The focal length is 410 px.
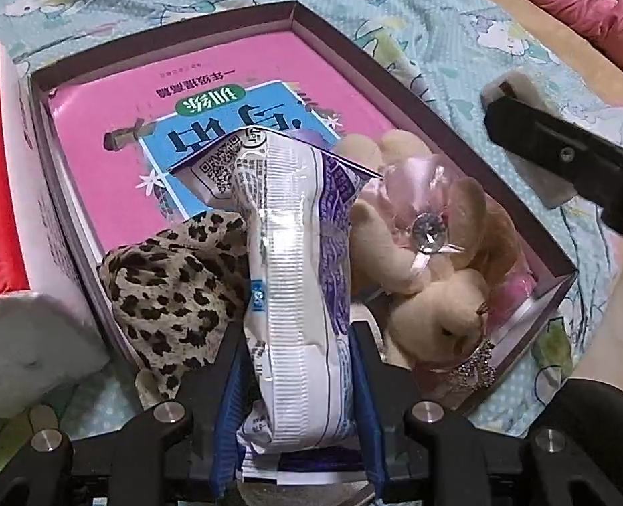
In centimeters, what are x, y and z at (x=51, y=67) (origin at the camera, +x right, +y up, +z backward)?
(-17.6, 12.3, -21.6)

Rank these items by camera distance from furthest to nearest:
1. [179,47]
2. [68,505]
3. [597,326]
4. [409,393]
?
1. [179,47]
2. [597,326]
3. [409,393]
4. [68,505]

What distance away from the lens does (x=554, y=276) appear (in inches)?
8.88

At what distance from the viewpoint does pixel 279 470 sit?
92 millimetres

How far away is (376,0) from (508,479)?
45.7 cm

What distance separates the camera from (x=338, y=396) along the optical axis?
0.306 ft

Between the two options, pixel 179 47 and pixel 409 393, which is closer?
pixel 409 393

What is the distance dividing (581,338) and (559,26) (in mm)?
526

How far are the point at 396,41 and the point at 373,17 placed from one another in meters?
0.073

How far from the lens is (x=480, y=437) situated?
0.247 ft

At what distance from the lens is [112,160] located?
221mm

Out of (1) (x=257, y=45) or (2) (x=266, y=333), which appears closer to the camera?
(2) (x=266, y=333)

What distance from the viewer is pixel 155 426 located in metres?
0.074

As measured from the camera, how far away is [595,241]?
271 millimetres

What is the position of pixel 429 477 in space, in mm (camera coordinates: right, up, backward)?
(22, -42, -66)

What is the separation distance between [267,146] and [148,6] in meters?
0.328

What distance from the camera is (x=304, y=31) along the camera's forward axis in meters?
0.311
